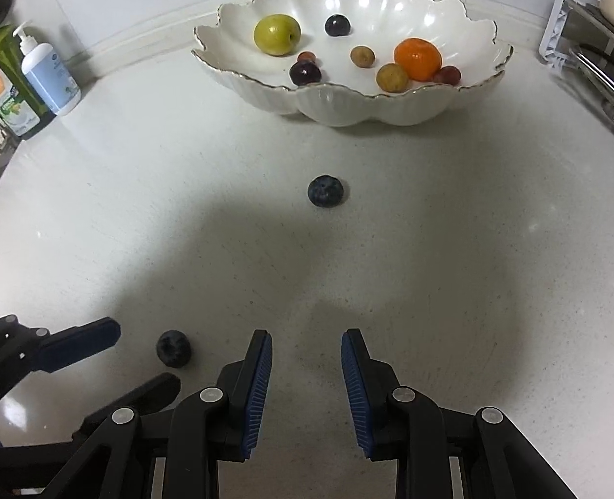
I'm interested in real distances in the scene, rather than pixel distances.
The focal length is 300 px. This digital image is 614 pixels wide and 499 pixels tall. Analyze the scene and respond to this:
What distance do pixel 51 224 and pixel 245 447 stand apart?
30.4cm

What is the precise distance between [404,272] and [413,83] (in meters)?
0.179

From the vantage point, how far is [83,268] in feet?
0.647

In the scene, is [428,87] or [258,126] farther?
[258,126]

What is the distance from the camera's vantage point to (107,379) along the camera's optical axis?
0.517 feet

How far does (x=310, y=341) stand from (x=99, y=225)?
0.659 feet

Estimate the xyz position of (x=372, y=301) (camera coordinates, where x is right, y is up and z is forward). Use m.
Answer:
(0.037, -0.029, 0.165)

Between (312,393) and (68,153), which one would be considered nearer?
(312,393)

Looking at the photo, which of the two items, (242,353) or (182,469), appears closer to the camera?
(182,469)

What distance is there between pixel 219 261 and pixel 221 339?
5.0 centimetres

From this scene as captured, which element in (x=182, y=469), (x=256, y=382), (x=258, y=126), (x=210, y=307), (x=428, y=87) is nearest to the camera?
(x=182, y=469)

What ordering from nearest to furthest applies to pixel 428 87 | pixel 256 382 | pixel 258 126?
pixel 256 382, pixel 428 87, pixel 258 126

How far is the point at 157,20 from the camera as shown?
12.00 inches

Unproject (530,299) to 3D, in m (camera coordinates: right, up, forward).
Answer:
(0.144, -0.031, 0.153)

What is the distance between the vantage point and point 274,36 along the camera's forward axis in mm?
243

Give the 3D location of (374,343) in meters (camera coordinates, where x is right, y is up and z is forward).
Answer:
(0.037, -0.051, 0.155)

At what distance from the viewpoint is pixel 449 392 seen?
13.8cm

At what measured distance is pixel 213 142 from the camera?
0.235m

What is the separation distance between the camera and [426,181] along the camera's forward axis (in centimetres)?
19.7

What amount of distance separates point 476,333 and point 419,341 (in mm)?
36

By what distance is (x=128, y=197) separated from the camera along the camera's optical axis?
8.73 inches

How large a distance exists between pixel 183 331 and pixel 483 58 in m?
0.316

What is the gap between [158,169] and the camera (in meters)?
0.231
